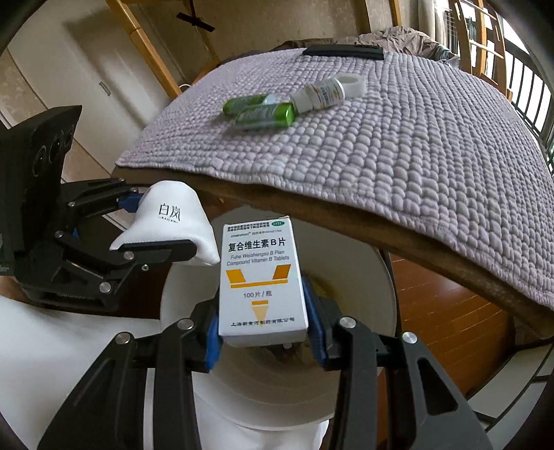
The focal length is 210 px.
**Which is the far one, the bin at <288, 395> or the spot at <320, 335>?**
The bin at <288, 395>.

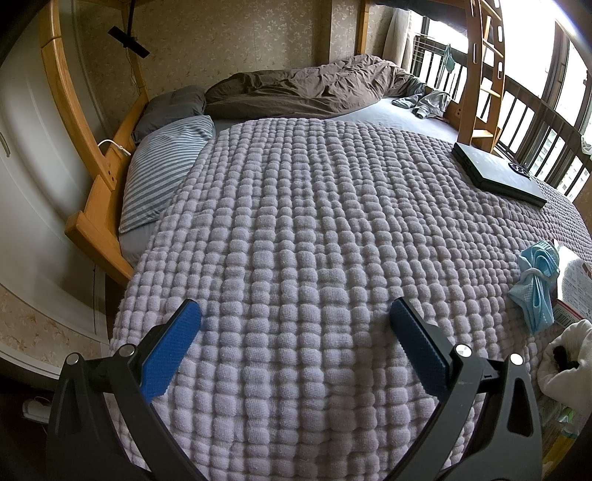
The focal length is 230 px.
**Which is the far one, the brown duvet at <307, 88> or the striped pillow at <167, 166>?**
The brown duvet.

